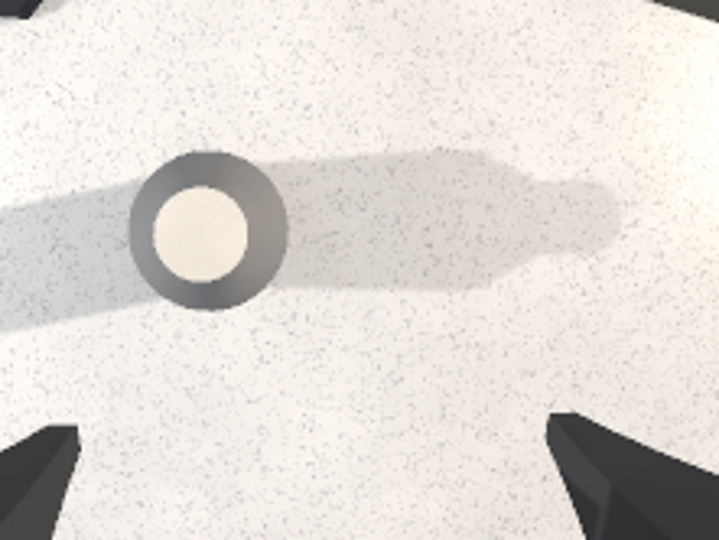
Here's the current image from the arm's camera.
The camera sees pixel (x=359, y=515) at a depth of 40.6 centimetres.
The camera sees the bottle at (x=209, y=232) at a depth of 23.9 centimetres.
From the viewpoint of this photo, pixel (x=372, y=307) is 39.8 centimetres away.
